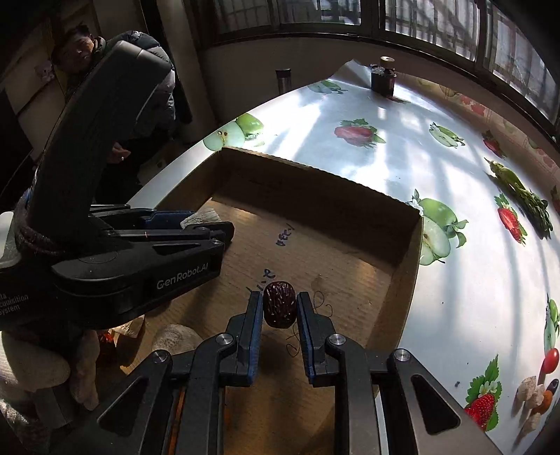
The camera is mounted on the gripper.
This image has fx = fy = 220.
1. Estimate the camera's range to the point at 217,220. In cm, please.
Approx. 16.3 centimetres.
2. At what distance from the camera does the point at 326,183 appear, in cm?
Approx. 16.1 centimetres.
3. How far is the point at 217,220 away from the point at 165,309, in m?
Approx. 0.082 metres.
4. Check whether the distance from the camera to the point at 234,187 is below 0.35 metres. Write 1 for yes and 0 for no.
1
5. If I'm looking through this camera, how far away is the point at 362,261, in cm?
Approx. 15.2 centimetres.
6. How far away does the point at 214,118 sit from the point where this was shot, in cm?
Approx. 159.6 centimetres.
